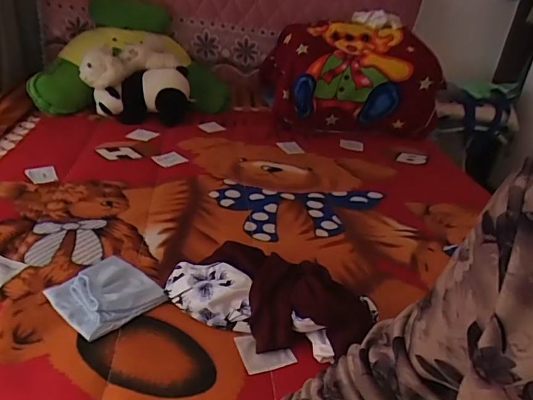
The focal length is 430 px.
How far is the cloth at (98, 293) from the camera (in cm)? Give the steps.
Edges: (62, 318), (147, 275)
Actual size ≈ 16.2 cm
Apparent size = √((147 - 62)² + (318 - 275)²) = 95 px
Distance from the camera = focal length · actual size / apparent size = 430 · 16.2 / 95 = 73.3 cm
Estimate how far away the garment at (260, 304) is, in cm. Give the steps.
Edges: (169, 276), (371, 328)
Actual size ≈ 35.9 cm
Apparent size = √((371 - 169)² + (328 - 276)²) = 209 px
Distance from the camera = focal length · actual size / apparent size = 430 · 35.9 / 209 = 73.9 cm
